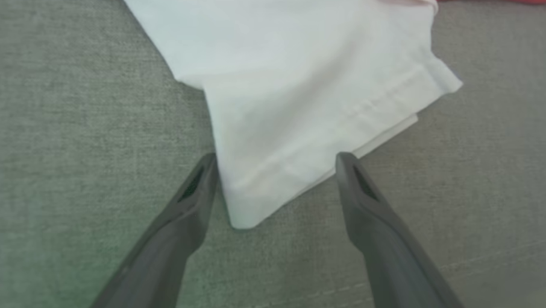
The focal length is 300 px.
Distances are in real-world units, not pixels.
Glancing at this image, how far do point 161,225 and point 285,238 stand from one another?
49 mm

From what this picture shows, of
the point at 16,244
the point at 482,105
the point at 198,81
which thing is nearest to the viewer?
the point at 16,244

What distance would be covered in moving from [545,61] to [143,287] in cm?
27.9

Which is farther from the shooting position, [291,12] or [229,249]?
[291,12]

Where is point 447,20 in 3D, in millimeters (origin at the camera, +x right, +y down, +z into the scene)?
(109, -84, 176)

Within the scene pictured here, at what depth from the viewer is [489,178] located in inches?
5.63

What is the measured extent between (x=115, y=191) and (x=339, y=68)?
0.331 feet

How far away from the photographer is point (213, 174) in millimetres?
97

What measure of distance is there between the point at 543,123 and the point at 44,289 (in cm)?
25.5

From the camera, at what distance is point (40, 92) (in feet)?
0.301

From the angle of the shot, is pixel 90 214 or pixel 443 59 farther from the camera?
pixel 443 59

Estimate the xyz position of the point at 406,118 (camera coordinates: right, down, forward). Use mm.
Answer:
(62, -17, 132)

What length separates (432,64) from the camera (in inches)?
5.48

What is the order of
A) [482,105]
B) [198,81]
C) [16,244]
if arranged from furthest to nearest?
[482,105]
[198,81]
[16,244]

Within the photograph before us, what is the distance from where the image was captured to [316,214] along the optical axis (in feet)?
0.374

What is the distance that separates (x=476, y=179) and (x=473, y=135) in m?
0.024

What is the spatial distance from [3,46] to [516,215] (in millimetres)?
230

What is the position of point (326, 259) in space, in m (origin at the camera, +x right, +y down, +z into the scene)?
(0.021, 0.040, 0.110)

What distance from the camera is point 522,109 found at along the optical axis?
16.6cm

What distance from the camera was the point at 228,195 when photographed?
0.341 feet

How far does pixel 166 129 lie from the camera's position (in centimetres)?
10.4

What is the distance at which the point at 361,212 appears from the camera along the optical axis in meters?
0.079

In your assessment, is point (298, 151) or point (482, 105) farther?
point (482, 105)
